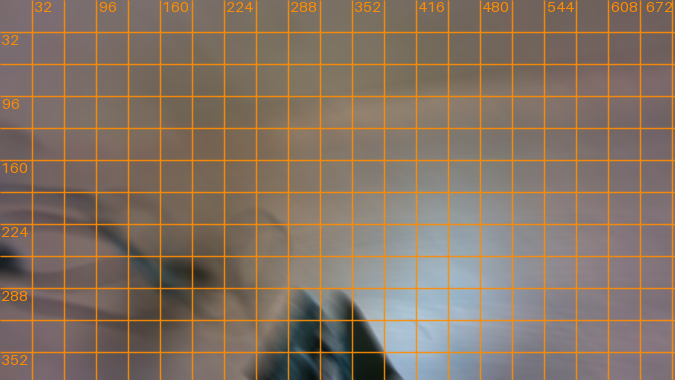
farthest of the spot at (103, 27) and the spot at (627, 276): The spot at (103, 27).
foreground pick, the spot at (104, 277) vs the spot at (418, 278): The spot at (418, 278).
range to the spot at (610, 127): 50.1 cm.
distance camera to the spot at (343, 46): 54.7 cm.
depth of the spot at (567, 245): 45.9 cm.
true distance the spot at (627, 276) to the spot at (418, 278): 25.8 cm.
